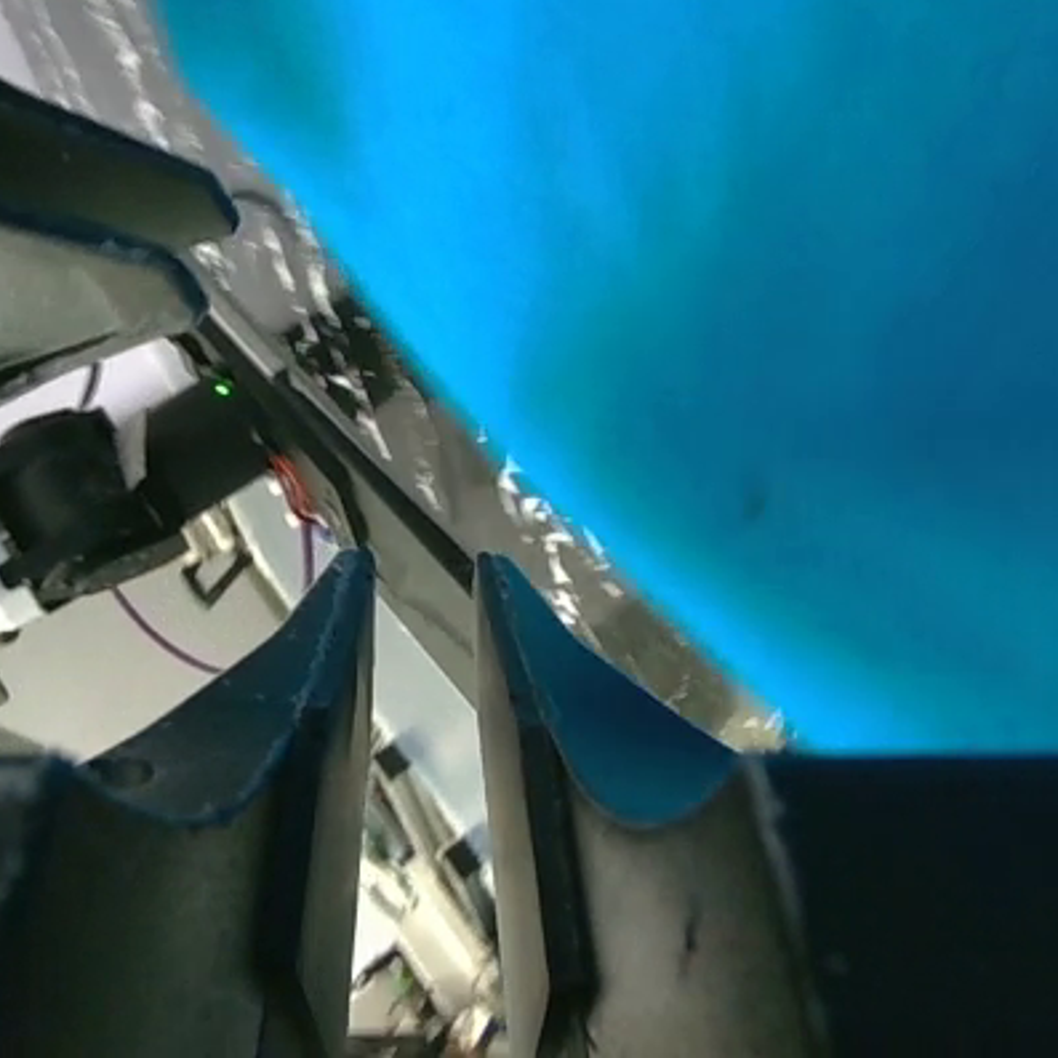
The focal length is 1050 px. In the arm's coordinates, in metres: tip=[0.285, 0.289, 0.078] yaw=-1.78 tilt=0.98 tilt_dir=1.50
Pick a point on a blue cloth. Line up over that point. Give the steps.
Blue cloth: at (787, 139)
Where the gripper would land: (615, 445)
Gap right in the image ~ 0.009 m
Gap up in the image ~ 0.064 m
Image right, in the arm's axes = (cos(yaw), sin(yaw)) = (cos(-1.78), sin(-1.78)) = (-0.208, -0.978)
Image up, in the arm's axes = (-sin(yaw), cos(yaw)) = (0.978, -0.208)
Move = gap right * image right + gap up * image up = 0.009 * (-0.208, -0.978) + 0.064 * (0.978, -0.208) = (0.061, -0.022) m
Goal = tip + move = (0.285, 0.289) + (0.061, -0.022) = (0.346, 0.267) m
Length of the move = sqrt(0.061**2 + (-0.022)**2) = 0.065 m
Already lined up (within 0.02 m)? 0.065 >= 0.02, so no
